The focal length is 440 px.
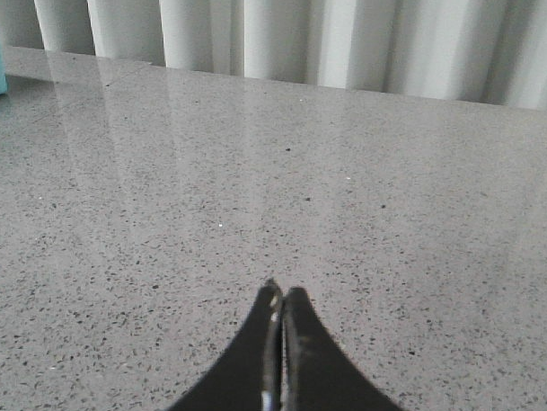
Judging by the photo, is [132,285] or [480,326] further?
[132,285]

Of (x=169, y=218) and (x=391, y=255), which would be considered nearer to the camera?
(x=391, y=255)

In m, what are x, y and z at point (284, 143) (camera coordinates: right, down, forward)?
(0.011, -0.063, 0.442)

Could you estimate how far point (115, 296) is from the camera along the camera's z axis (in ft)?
0.845

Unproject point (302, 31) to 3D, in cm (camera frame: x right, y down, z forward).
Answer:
(4.1, -24.9, 62.6)

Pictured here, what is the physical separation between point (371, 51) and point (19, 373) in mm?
536

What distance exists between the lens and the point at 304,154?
1.381 feet

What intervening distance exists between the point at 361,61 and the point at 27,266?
0.476 meters

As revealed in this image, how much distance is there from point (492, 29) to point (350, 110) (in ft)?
0.672

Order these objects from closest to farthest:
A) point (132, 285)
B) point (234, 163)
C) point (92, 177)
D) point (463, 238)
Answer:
point (132, 285) < point (463, 238) < point (92, 177) < point (234, 163)

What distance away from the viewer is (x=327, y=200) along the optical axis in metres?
0.352

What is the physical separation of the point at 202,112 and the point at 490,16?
1.200 feet

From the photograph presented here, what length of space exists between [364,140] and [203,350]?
0.966ft

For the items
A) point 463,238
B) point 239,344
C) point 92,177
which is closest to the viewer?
point 239,344

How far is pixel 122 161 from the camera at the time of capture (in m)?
0.398

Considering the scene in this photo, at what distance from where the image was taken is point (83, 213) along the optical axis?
328 millimetres

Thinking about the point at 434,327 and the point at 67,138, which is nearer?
the point at 434,327

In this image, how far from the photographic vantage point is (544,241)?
31.3 centimetres

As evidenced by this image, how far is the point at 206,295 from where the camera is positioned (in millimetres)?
259

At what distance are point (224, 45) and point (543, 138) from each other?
446 millimetres

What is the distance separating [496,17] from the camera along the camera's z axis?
1.740 ft

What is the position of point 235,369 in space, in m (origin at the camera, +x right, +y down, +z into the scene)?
(-0.007, 0.028, 0.078)

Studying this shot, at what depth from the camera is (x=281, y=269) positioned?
0.920ft
